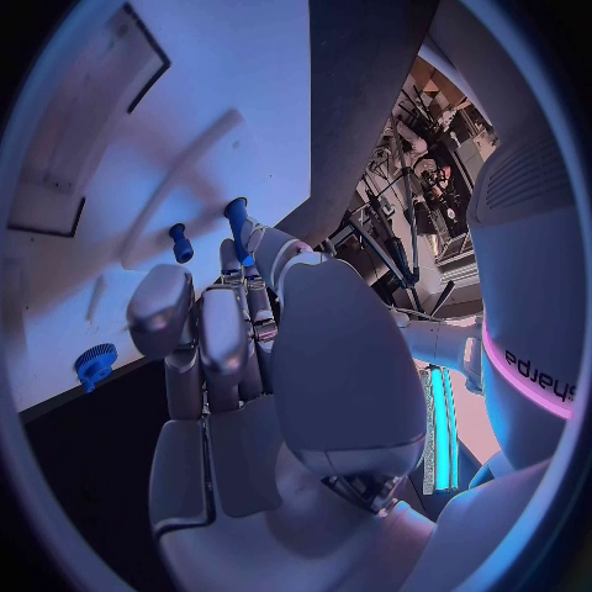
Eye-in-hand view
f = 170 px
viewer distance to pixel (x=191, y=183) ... 8.0 cm
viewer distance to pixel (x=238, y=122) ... 7.2 cm
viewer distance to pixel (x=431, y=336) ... 34.9 cm
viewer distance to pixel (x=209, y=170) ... 8.3 cm
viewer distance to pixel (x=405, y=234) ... 257.4 cm
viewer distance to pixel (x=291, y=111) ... 8.7 cm
